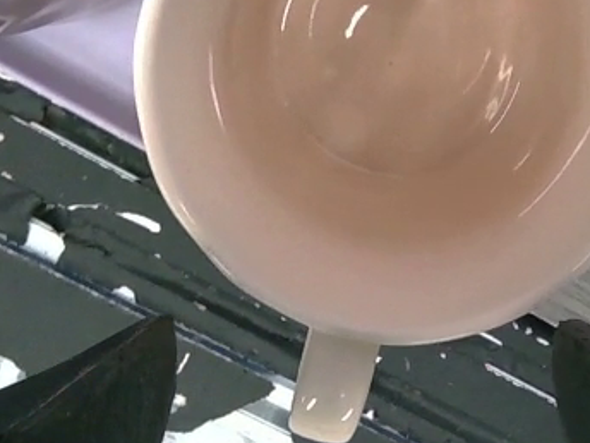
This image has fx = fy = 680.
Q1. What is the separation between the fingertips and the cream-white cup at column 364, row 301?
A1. My estimate: 2.0 centimetres.

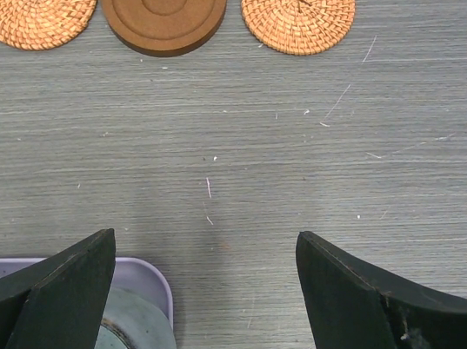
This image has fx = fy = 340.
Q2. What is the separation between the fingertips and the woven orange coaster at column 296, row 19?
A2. My estimate: 23.6 centimetres.

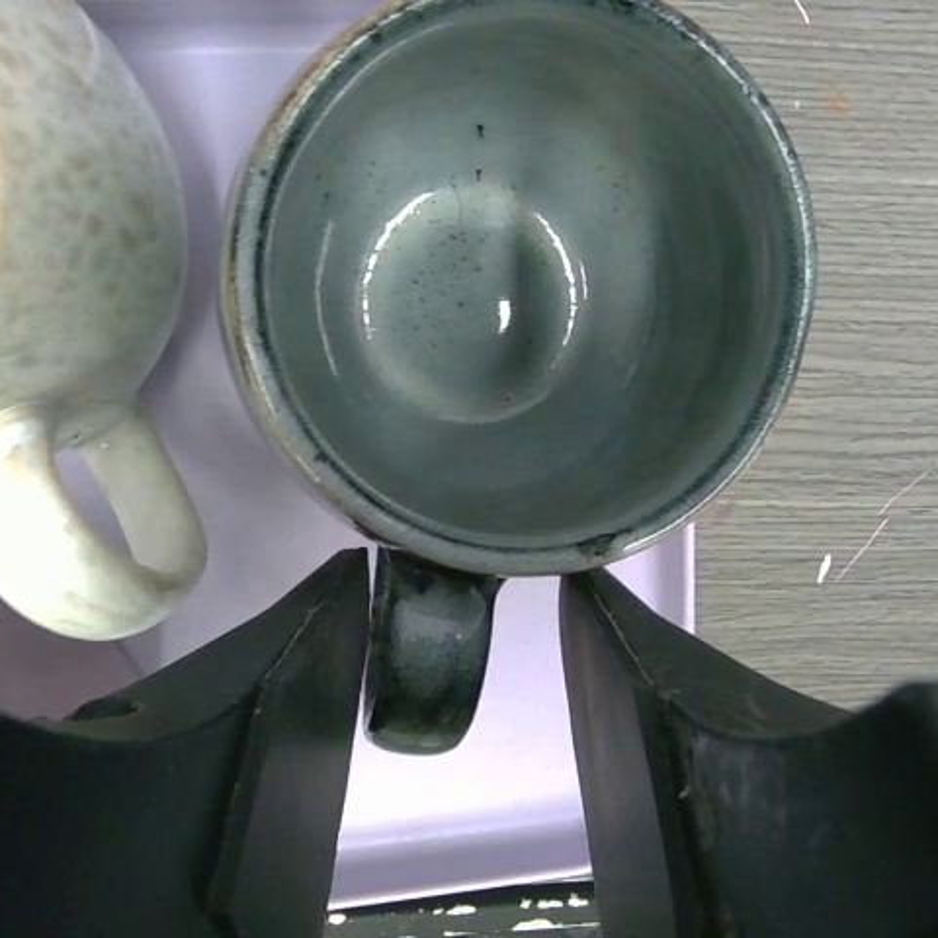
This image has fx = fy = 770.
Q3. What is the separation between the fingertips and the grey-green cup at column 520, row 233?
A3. My estimate: 6.4 centimetres.

